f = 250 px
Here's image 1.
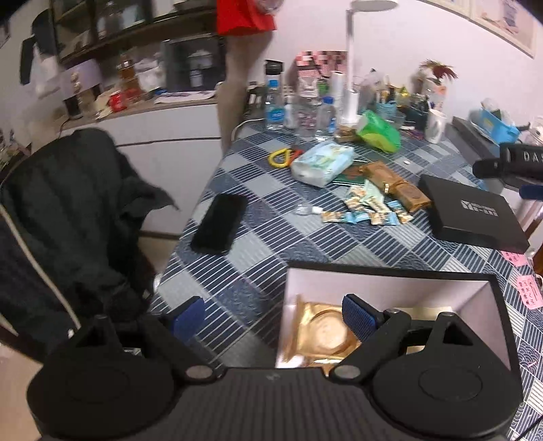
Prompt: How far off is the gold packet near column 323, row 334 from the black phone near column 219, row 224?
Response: approximately 29.8 centimetres

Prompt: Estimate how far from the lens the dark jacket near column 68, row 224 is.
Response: approximately 35.0 centimetres

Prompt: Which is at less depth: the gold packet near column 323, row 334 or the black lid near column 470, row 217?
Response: the gold packet

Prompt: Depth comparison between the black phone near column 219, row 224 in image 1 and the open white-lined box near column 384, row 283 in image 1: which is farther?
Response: the black phone

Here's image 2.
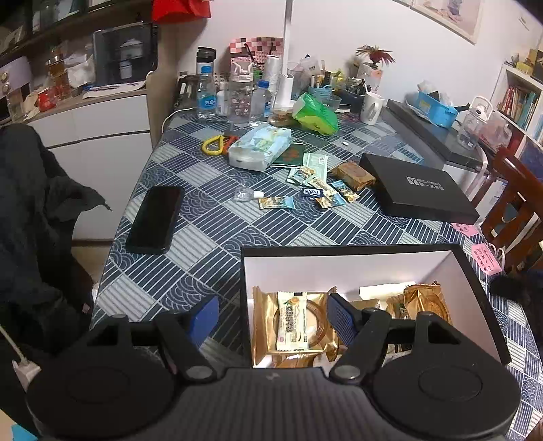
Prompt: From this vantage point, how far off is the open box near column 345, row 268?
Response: approximately 29.7 centimetres

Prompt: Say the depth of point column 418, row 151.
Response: approximately 91.3 centimetres

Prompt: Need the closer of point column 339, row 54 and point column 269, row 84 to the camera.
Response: point column 269, row 84

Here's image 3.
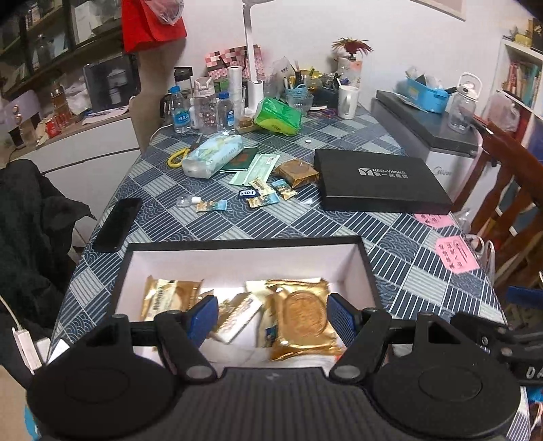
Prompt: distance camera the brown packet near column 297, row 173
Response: approximately 55.3 centimetres

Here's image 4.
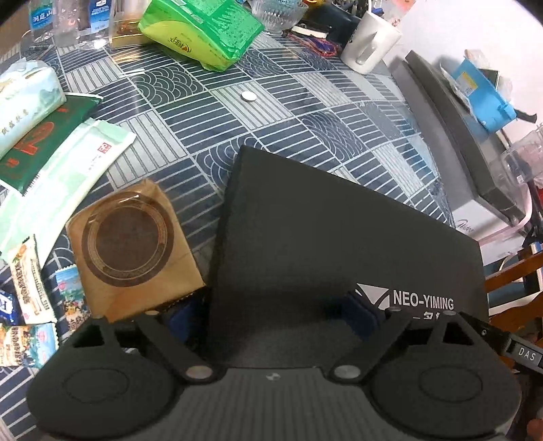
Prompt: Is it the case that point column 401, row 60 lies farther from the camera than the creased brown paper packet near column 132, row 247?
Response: yep

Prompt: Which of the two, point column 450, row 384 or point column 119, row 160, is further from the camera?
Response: point column 119, row 160

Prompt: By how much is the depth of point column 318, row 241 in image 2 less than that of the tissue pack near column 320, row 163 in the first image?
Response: 10.4 centimetres

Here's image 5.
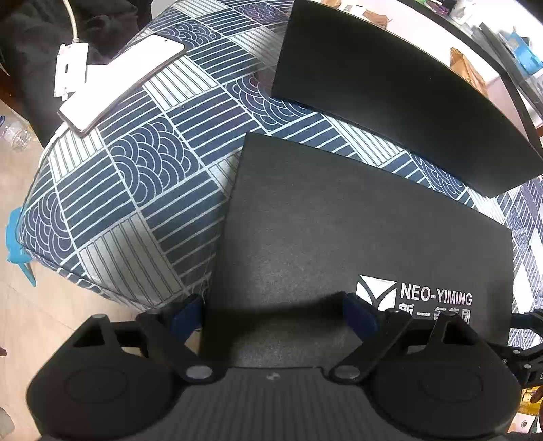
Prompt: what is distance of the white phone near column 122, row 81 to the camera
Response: approximately 20.0 centimetres

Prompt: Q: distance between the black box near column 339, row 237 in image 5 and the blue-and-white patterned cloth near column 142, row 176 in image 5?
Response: approximately 16.6 centimetres

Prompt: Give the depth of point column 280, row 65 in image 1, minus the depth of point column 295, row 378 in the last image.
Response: 74.2 centimetres

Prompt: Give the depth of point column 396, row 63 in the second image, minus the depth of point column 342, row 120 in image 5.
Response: 70.1 centimetres

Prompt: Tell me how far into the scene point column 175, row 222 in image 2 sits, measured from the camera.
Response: approximately 41.5 centimetres

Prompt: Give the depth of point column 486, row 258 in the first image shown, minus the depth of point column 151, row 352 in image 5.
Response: 35.0 centimetres

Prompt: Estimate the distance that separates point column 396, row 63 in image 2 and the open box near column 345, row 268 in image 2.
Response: approximately 124.1 centimetres

